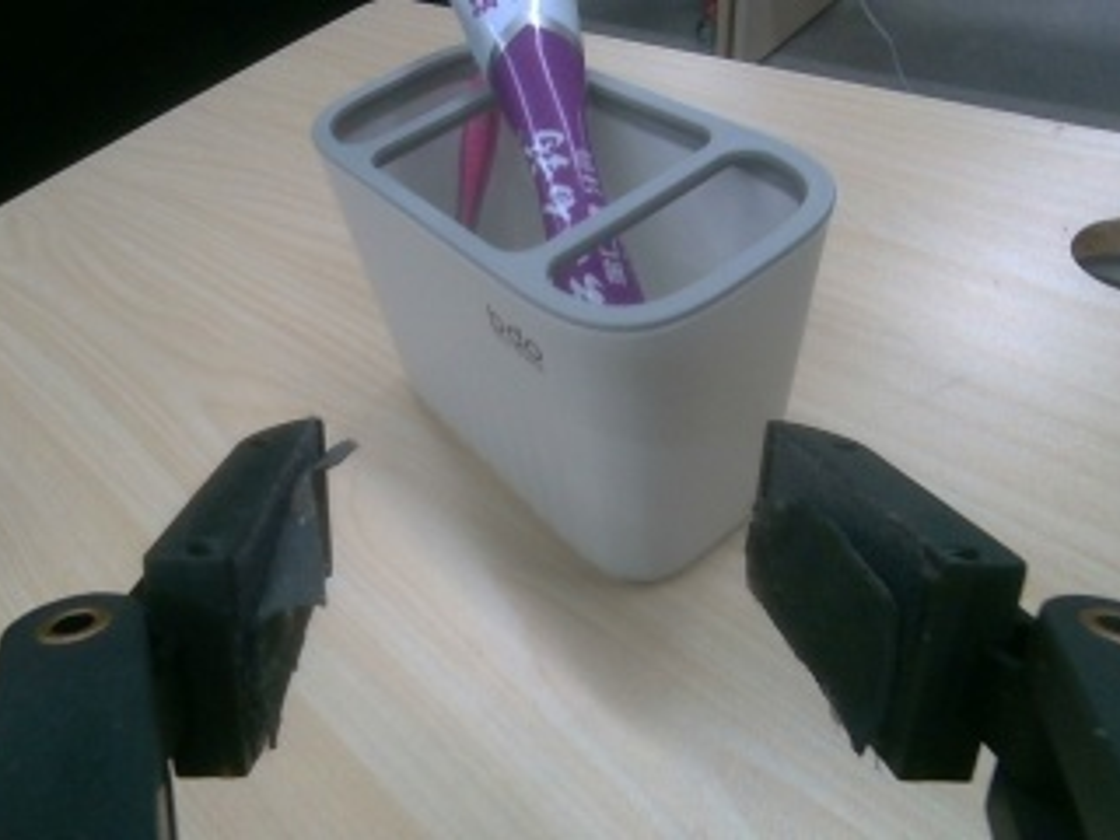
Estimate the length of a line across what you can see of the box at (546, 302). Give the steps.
True size ≈ 13.5 cm
Endpoints: (355, 235), (787, 388)
Size in the image = √((787 - 355)² + (388 - 235)²) = 458 px
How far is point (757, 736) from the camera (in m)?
0.207
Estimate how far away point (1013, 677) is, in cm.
6.5
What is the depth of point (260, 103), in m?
0.516
